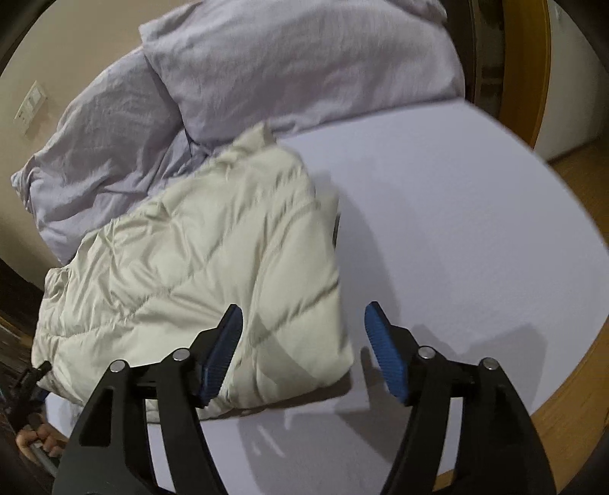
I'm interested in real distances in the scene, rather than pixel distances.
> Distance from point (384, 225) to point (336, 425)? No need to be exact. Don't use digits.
one hundred eighty millimetres
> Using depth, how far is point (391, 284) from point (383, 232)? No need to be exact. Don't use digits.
fifty-four millimetres
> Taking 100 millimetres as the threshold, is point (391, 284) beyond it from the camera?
yes
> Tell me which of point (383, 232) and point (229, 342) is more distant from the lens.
point (383, 232)
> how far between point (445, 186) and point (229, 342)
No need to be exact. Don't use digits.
two hundred fifty-seven millimetres
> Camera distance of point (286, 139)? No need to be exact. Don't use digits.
three hundred seventy-one millimetres
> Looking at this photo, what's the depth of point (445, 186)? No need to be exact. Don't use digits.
two hundred twenty-three millimetres
